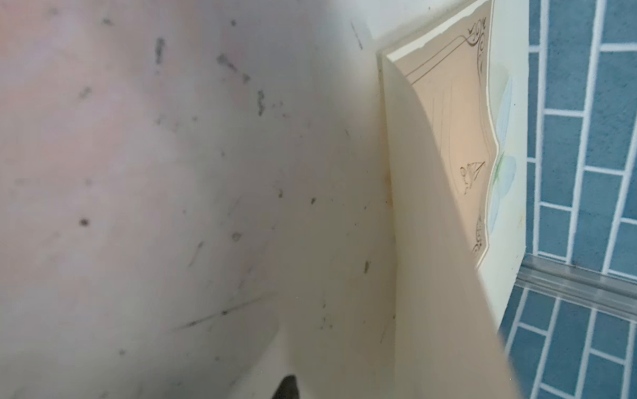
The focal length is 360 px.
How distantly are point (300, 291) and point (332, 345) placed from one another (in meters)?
0.034

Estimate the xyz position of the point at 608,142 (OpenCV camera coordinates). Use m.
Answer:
(0.282, -0.052, 0.319)

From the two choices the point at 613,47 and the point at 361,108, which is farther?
the point at 613,47

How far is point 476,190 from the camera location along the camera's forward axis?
0.801ft

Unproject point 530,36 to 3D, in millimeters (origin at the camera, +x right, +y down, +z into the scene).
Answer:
(195, -139, 305)

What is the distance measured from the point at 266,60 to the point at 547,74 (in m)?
0.329

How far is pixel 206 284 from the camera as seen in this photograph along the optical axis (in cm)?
9.2

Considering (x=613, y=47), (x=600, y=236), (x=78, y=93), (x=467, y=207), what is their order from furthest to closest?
(x=600, y=236)
(x=613, y=47)
(x=467, y=207)
(x=78, y=93)

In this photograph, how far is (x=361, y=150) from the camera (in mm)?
132

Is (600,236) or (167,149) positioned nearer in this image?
(167,149)

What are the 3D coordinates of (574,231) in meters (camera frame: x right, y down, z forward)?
(0.313, 0.036, 0.408)

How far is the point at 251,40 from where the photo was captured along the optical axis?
90 millimetres

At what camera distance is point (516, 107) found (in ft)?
0.943

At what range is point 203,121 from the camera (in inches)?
3.31

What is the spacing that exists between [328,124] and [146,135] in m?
0.056

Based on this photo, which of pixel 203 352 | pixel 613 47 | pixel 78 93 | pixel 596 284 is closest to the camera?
pixel 78 93

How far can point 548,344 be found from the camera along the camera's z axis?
0.425 metres

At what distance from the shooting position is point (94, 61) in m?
0.067

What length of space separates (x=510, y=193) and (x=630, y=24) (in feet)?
0.508

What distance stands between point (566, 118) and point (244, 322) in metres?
0.365

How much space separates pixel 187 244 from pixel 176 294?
11mm

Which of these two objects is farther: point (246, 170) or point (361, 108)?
point (361, 108)

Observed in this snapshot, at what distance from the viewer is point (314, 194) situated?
11.6cm
